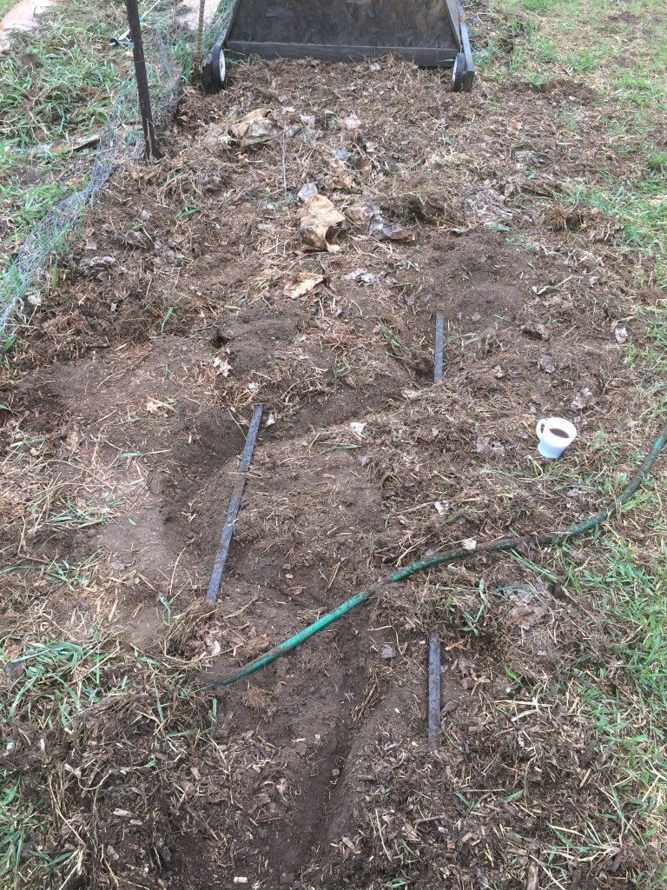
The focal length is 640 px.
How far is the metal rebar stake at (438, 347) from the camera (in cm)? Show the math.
Opposite edges: (439, 312), (438, 382)
Physical span ≈ 34.9 cm
Span in pixels = √((439 − 438)² + (382 − 312)²) = 70 px
Depth = focal length × physical span / span in pixels = 640 × 34.9 / 70 = 319.1 cm
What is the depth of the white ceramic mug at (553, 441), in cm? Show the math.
Opposite edges: (555, 417), (555, 459)
Physical span ≈ 17.6 cm
Span in pixels = 459 − 417 = 42 px
Depth = focal length × physical span / span in pixels = 640 × 17.6 / 42 = 268.2 cm
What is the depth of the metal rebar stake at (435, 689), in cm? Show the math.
Opposite edges: (435, 633), (434, 745)
Physical span ≈ 36.8 cm
Span in pixels = √((435 − 434)² + (745 − 633)²) = 112 px
Depth = focal length × physical span / span in pixels = 640 × 36.8 / 112 = 210.3 cm
